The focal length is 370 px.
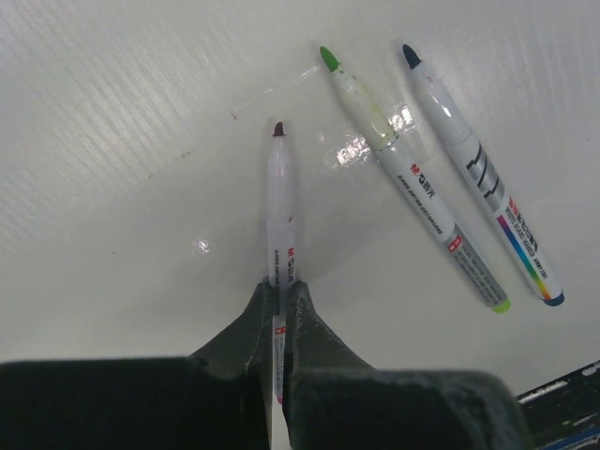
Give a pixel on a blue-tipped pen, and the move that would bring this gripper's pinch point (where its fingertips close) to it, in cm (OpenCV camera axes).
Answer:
(478, 172), offset (6.9, -4.4, -2.1)

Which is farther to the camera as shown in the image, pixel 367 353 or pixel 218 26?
pixel 367 353

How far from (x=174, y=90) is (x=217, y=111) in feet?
0.044

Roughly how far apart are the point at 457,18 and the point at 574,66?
4.6cm

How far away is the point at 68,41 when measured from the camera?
0.100m

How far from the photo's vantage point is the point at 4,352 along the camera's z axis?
0.150m

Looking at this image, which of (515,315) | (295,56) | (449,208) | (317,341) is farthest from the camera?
(515,315)

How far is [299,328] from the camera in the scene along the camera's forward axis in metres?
0.095

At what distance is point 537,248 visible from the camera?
14.7 centimetres

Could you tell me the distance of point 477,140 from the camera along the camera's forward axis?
12.3cm

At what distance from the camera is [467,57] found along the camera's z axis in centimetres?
11.4

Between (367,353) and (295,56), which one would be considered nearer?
(295,56)

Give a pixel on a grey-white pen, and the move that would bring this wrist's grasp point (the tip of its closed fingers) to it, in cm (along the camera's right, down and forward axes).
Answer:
(280, 212), offset (0.0, -3.0, -2.3)

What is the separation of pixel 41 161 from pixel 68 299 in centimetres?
5.6

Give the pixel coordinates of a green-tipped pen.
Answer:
(402,178)

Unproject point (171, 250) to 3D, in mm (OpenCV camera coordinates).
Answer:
(-50, 8, 136)

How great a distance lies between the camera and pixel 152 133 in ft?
0.375

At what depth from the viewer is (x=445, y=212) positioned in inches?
5.28

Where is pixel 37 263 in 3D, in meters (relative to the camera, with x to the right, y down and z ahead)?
(-0.098, 0.013, 0.132)

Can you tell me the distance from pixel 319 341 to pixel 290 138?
66 millimetres
